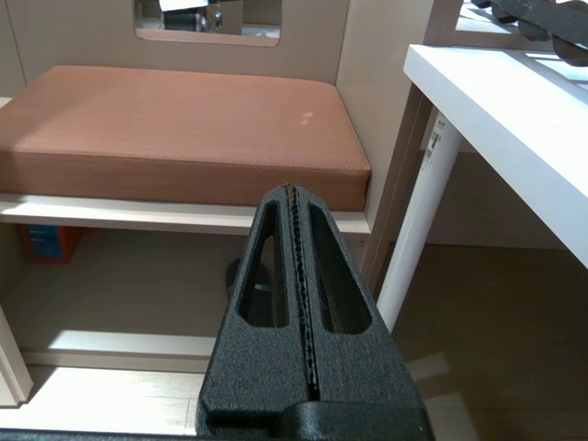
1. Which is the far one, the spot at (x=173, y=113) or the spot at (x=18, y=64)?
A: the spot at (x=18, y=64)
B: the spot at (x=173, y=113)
A: the spot at (x=18, y=64)
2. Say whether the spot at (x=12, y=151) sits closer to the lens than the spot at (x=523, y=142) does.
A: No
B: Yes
A: No
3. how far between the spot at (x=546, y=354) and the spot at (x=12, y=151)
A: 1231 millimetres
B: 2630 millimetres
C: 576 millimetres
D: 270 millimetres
A: 1231 millimetres
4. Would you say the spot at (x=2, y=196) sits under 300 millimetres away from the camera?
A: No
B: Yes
A: No
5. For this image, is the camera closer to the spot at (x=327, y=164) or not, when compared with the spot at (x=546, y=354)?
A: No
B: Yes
B: Yes
